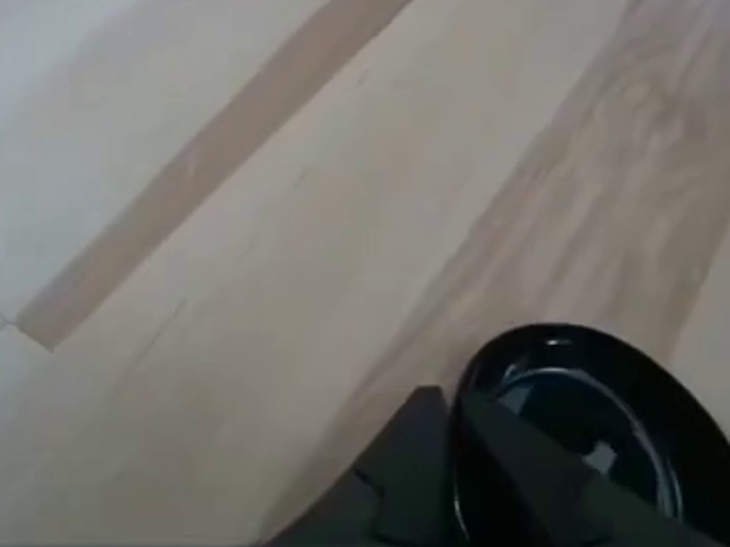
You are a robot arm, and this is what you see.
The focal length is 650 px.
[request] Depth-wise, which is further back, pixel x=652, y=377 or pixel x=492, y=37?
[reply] pixel x=492, y=37
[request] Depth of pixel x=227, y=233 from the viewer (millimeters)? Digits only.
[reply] 117
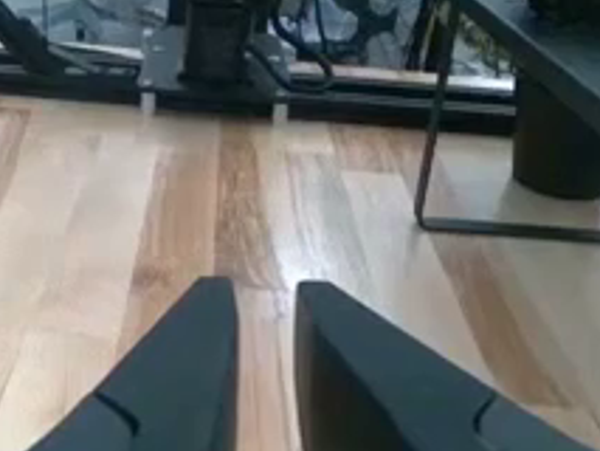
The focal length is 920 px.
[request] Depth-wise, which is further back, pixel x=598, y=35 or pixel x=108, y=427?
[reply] pixel x=598, y=35
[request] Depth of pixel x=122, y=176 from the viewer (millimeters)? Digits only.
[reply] 589
